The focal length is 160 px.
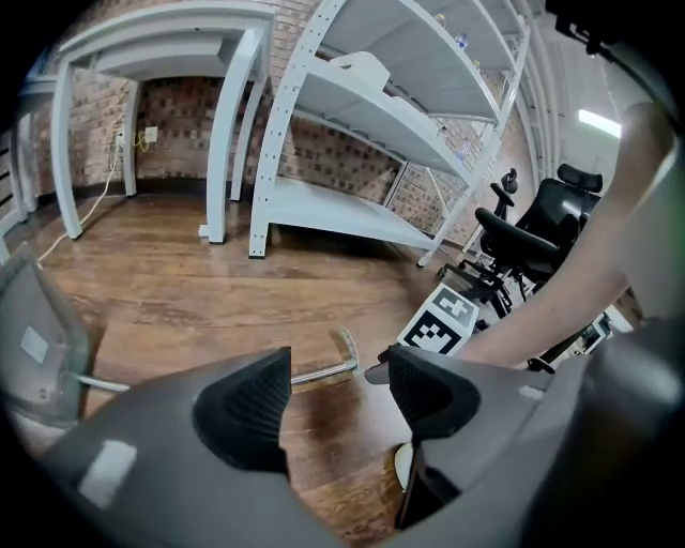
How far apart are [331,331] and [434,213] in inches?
69.69

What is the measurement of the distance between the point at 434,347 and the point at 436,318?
0.03 m

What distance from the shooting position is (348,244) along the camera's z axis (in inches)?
33.79

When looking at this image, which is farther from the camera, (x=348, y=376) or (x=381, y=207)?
(x=381, y=207)

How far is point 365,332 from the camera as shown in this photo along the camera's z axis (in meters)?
0.43

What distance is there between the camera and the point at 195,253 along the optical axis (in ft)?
1.38

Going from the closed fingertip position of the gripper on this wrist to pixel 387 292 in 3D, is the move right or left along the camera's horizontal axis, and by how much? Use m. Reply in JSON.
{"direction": "right", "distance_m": 0.180}

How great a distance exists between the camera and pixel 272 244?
0.61m

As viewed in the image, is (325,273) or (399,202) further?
(399,202)

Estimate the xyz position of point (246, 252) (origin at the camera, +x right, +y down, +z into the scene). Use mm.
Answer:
(-334, -70, 520)

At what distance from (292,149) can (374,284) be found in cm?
91.0

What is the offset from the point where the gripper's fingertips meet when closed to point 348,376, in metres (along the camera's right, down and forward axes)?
(0.007, 0.176, 0.207)

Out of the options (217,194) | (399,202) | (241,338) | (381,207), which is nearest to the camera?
(241,338)

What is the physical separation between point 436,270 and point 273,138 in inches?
46.81

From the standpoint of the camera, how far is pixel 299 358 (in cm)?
31.5

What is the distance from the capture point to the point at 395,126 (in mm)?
452

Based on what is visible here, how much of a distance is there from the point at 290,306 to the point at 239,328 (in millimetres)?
141

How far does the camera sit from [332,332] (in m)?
0.40

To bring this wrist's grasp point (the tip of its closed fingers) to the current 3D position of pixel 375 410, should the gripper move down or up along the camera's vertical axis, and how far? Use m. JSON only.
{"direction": "down", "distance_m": 0.235}

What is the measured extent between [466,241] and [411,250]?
186.9 cm

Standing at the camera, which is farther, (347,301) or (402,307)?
(402,307)

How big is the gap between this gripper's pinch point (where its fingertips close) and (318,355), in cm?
26.8

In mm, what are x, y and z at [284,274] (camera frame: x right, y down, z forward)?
(-185, 9, 503)

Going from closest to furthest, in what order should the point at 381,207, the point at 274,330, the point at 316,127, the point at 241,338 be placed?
the point at 241,338 → the point at 274,330 → the point at 316,127 → the point at 381,207

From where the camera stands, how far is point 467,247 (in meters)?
2.19

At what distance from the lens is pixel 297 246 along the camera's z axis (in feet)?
2.17

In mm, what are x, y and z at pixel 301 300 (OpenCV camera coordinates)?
(-114, 81, 448)
